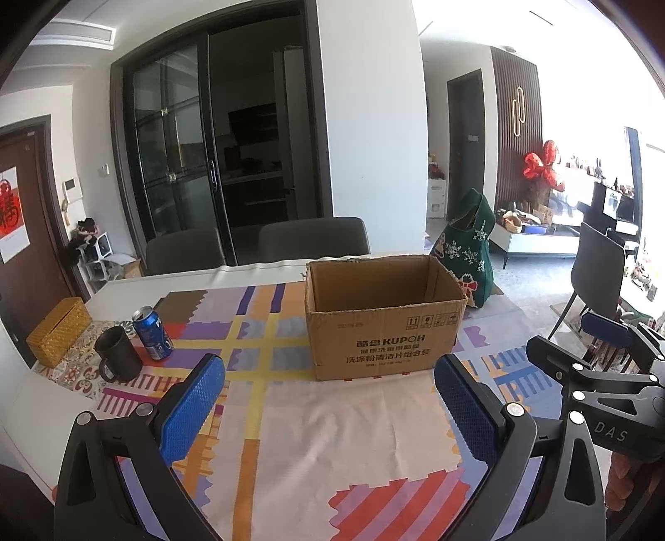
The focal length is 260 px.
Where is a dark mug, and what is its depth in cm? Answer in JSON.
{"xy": [117, 354], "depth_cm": 36.7}
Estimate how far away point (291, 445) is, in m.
0.307
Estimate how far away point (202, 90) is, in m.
1.142
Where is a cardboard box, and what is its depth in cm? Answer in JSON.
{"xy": [385, 329], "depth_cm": 34.6}
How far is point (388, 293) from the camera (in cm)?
48.9
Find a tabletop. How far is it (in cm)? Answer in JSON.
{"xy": [333, 437], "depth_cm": 31.7}
